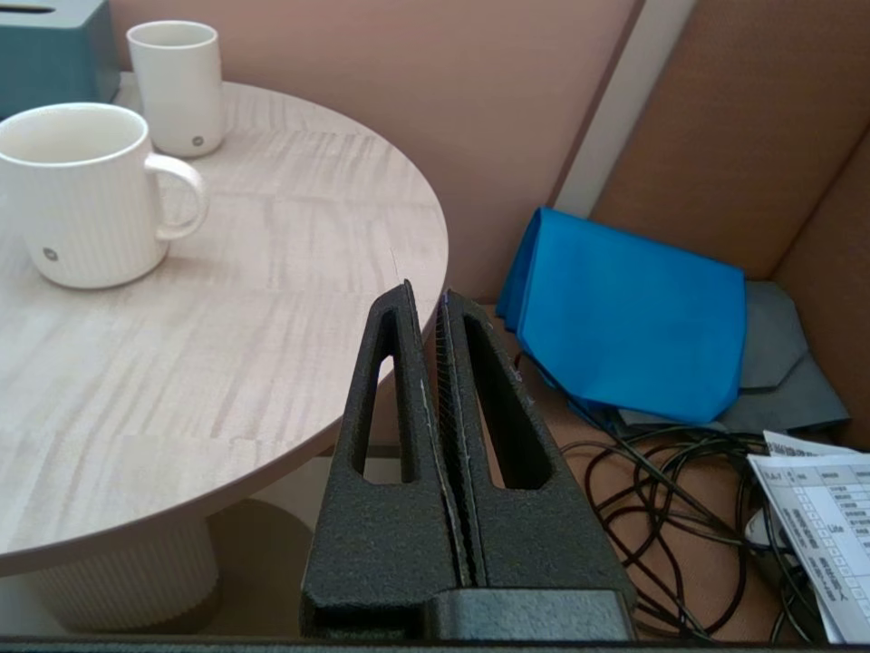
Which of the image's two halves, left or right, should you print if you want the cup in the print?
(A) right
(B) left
(B)
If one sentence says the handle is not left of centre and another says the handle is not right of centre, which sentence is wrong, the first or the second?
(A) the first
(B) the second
(A)
